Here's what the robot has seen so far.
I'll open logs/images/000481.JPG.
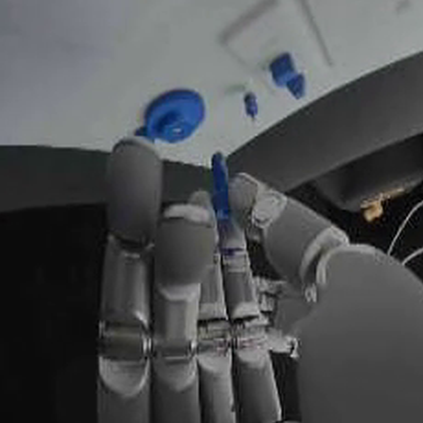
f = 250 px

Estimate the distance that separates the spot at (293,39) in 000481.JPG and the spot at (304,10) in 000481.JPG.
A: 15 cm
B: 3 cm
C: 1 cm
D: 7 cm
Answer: B
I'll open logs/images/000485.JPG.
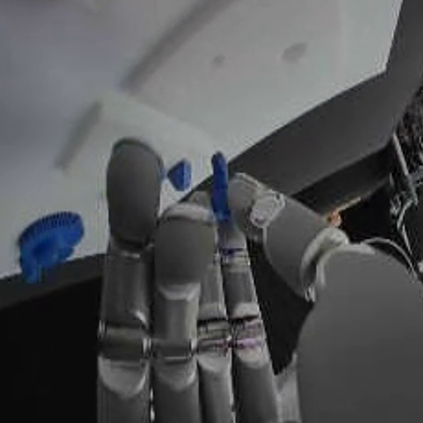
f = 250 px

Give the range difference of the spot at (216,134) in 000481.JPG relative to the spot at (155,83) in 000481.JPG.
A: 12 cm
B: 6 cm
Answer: A
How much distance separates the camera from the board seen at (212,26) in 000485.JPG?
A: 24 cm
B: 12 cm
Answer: B
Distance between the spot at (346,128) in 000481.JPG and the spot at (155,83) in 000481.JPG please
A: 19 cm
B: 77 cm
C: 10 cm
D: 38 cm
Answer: D
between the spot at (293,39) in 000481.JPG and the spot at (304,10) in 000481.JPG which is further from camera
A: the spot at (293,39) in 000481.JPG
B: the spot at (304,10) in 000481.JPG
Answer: A
